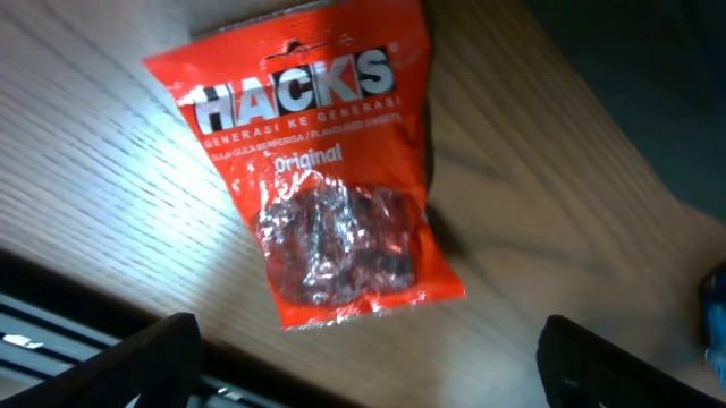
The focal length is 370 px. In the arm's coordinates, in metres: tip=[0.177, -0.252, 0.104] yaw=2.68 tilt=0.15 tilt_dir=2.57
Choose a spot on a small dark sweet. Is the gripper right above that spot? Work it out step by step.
Small dark sweet: pixel (334, 232)
Going straight down, the gripper lands at: (338, 196)
Offset right in the picture ≈ -0.002 m
Offset up in the picture ≈ -0.018 m
Picture right, in the arm's axes = (cos(yaw), sin(yaw)) = (cos(2.68), sin(2.68)) = (-0.895, 0.445)
Picture up, in the arm's axes = (-sin(yaw), cos(yaw)) = (-0.445, -0.895)
Move = offset right * picture right + offset up * picture up = -0.002 * (-0.895, 0.445) + (-0.018) * (-0.445, -0.895) = (0.010, 0.015) m
Target = tip + move = (0.177, -0.252) + (0.010, 0.015) = (0.187, -0.237) m
Distance to move = sqrt(0.010^2 + 0.015^2) = 0.018 m
Lined up (within 0.02 m)? 0.018 < 0.02, so yes
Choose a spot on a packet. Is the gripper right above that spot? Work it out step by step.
Packet: pixel (296, 88)
Going straight down, the gripper lands at: (338, 196)
Offset right in the picture ≈ -0.015 m
Offset up in the picture ≈ 0.046 m
Picture right, in the arm's axes = (cos(yaw), sin(yaw)) = (cos(2.68), sin(2.68)) = (-0.895, 0.445)
Picture up, in the arm's axes = (-sin(yaw), cos(yaw)) = (-0.445, -0.895)
Move = offset right * picture right + offset up * picture up = -0.015 * (-0.895, 0.445) + 0.046 * (-0.445, -0.895) = (-0.007, -0.048) m
Target = tip + move = (0.177, -0.252) + (-0.007, -0.048) = (0.170, -0.300) m
Distance to move = sqrt((-0.007)^2 + (-0.048)^2) = 0.049 m
Lined up (within 0.02 m)? 0.049 >= 0.02, so no
